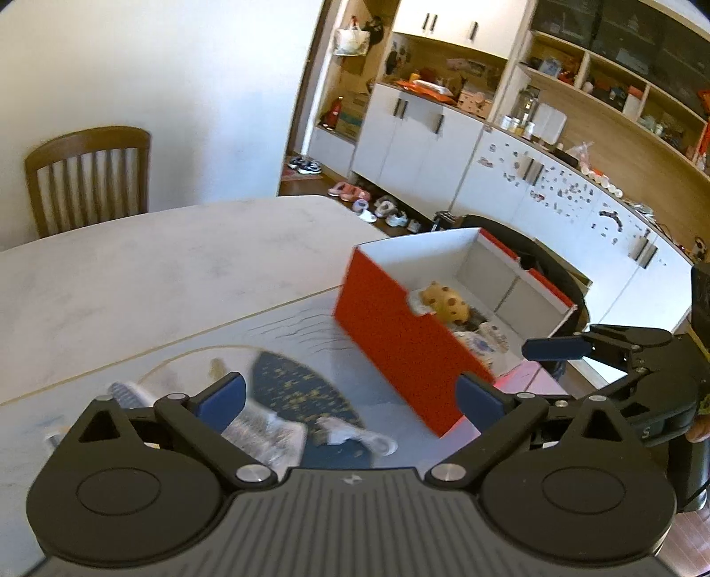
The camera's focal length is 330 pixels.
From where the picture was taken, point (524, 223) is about 1.77 m away.
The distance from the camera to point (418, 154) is 2.16 m.
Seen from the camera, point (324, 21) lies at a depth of 2.22 m.
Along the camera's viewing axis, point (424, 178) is 2.19 m out.
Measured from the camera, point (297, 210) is 0.63 m away.
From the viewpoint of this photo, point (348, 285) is 0.39 m away.
